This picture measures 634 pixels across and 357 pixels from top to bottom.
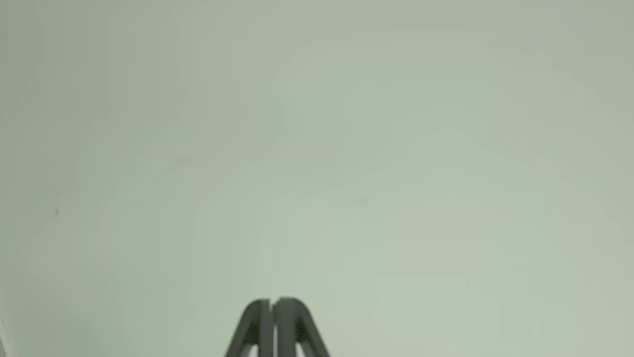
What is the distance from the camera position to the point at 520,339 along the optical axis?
2.395ft

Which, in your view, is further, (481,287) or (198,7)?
(481,287)

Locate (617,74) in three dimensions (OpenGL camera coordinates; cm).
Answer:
(34.2, 11.6, -62.7)

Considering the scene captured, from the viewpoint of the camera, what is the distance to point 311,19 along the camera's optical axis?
593mm

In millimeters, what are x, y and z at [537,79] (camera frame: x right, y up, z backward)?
(252, 110, -625)

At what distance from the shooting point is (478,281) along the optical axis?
69.9 cm

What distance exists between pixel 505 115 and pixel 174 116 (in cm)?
39.5

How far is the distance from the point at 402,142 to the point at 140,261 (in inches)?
15.05

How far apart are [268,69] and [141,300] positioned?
14.34 inches

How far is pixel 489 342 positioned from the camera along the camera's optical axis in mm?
729

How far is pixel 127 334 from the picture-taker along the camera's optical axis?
2.272 feet

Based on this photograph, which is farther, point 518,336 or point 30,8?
point 518,336

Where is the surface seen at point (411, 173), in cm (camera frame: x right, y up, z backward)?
(11.7, 0.4, -65.1)

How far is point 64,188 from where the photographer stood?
624 mm

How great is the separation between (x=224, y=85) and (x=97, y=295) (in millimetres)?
350

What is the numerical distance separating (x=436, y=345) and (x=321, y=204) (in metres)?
0.285

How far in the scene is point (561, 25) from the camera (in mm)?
610

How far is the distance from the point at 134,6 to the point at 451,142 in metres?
0.400

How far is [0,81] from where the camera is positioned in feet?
1.910

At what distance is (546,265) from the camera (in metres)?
0.696
